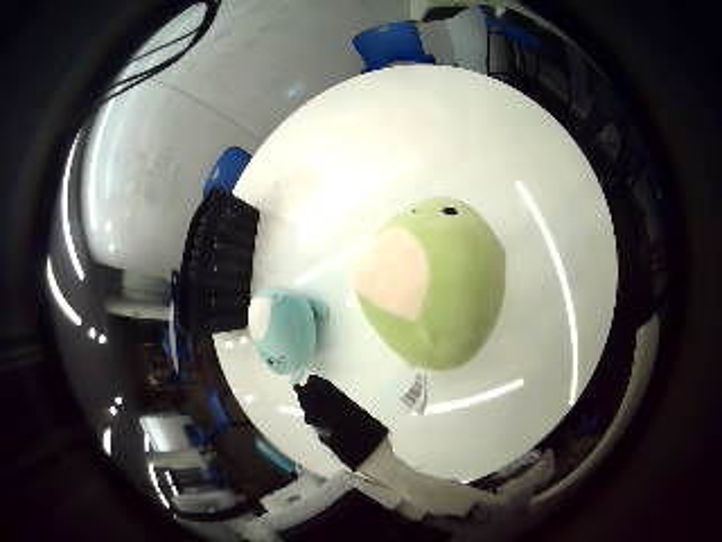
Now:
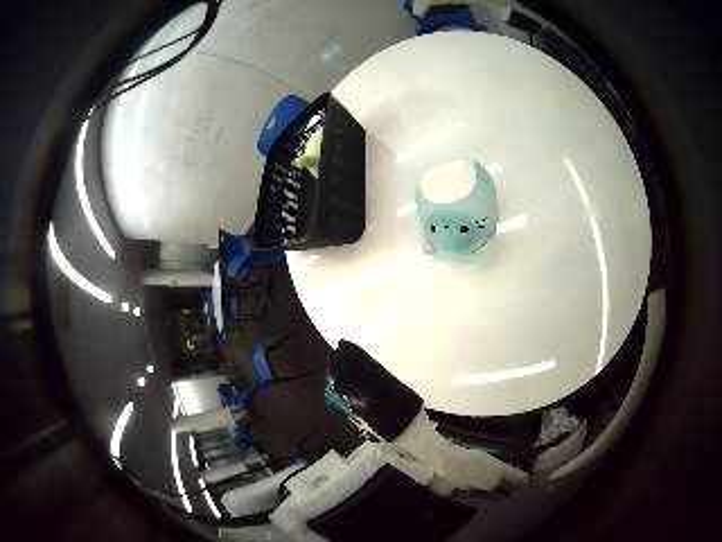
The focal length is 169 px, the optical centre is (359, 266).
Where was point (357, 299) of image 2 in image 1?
[251, 376]
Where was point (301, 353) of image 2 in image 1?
hidden
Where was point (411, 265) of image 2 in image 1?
hidden
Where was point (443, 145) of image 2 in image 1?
[303, 243]
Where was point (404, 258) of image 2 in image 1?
hidden
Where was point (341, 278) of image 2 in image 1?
[241, 356]
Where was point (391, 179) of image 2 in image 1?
[266, 274]
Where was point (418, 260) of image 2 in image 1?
hidden
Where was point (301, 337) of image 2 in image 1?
hidden
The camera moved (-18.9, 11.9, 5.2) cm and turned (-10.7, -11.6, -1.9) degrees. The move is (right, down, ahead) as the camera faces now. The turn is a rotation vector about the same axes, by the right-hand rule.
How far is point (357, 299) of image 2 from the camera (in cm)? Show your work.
Match in image 1: (251, 376)
Lens distortion: too large to triangulate
Depth by eye ≈ 35.3 cm
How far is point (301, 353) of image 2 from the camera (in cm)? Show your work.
Match in image 1: hidden, so can't triangulate
Depth by eye ≈ 182.4 cm
